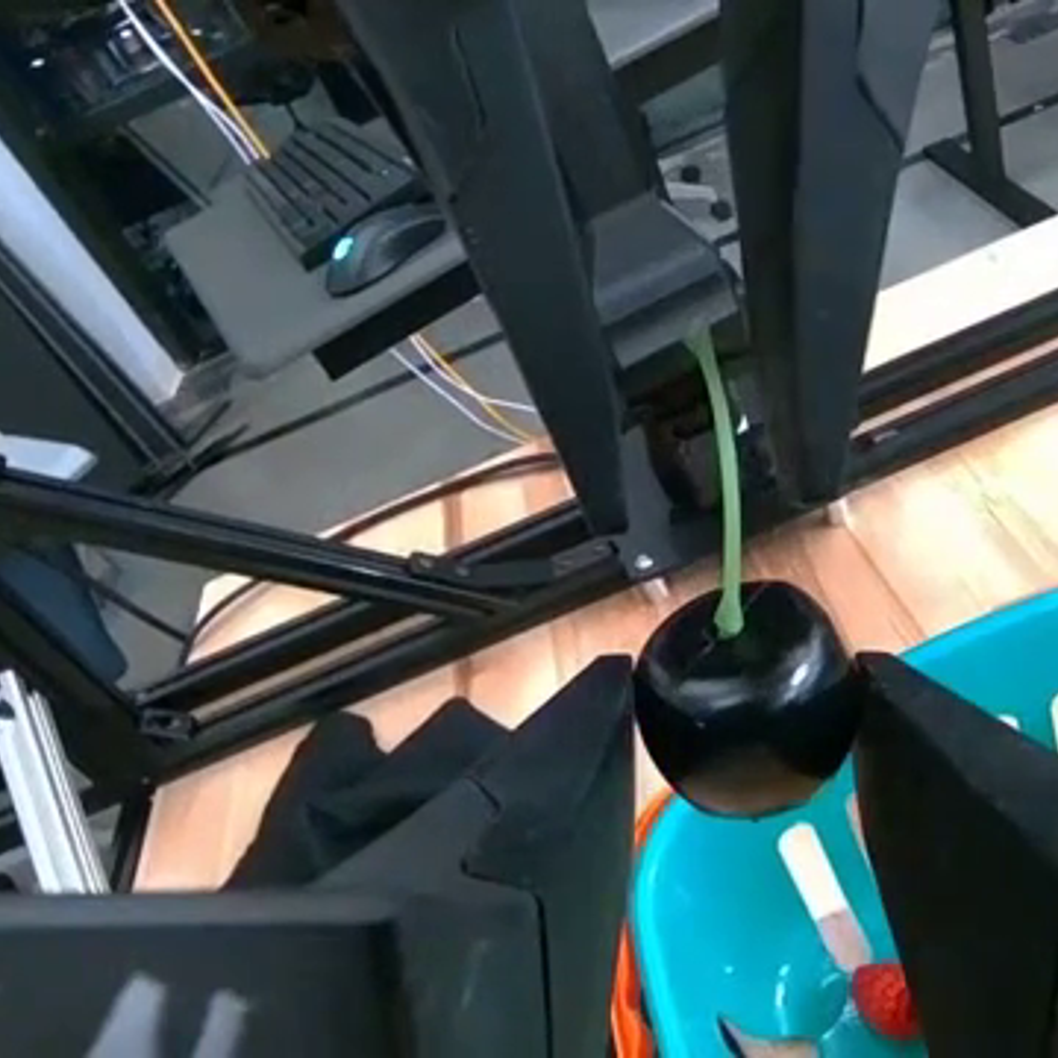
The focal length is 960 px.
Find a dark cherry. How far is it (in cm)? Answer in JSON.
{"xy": [747, 700], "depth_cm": 9.3}
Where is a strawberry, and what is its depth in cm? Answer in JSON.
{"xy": [877, 985], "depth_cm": 31.4}
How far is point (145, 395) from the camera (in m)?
3.053
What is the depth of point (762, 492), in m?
0.510
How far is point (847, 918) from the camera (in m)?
0.339
